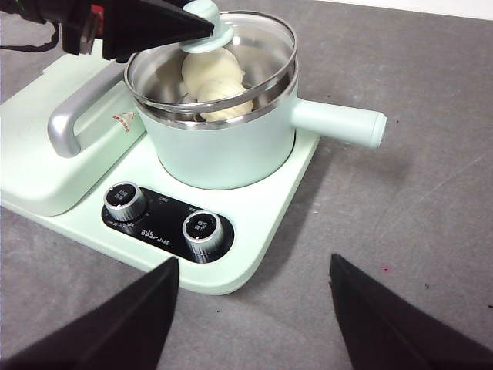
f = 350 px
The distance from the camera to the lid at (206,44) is 29 centimeters.
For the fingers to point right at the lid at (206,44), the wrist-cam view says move up.
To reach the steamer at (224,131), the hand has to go left.
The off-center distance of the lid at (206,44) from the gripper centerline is 4 centimeters left.
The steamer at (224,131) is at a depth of 28 centimeters.
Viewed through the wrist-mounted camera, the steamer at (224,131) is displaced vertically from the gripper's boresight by 1 centimeter up.
